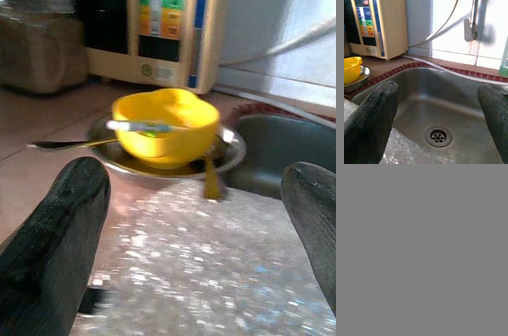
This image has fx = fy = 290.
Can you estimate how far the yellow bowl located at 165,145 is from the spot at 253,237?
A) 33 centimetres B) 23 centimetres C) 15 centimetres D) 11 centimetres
D)
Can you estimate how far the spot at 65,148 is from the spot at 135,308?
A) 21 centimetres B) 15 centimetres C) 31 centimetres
B)
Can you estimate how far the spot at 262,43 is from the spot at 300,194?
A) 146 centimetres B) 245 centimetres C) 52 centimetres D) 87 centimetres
C)
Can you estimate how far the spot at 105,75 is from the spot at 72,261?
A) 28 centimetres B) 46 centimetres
B)
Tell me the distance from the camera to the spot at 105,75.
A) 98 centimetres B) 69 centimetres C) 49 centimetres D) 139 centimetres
C)
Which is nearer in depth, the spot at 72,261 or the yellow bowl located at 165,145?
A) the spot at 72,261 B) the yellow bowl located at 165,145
A)
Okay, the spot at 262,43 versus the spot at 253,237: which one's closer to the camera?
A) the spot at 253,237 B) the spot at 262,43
A)
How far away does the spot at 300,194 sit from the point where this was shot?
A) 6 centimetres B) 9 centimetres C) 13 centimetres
B)
